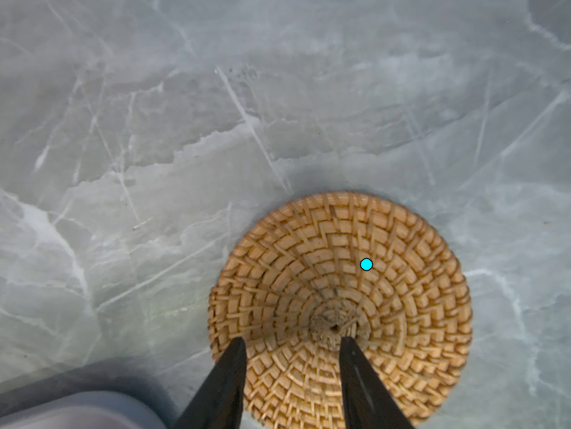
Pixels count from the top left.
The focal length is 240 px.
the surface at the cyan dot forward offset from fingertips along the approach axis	17mm
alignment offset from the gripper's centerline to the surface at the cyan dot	Right: 29mm, up: 26mm
